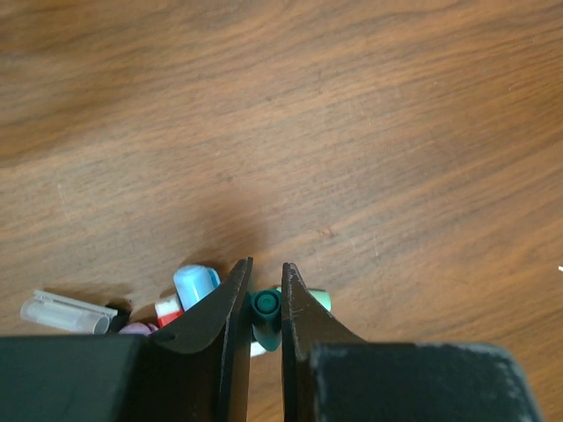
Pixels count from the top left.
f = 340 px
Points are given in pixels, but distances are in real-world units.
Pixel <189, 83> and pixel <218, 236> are 0.080 m apart.
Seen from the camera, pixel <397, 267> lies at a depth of 0.203 m.
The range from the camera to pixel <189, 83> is 0.175 m.
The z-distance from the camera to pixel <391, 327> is 0.205 m.
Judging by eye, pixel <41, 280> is 0.170 m from the camera.
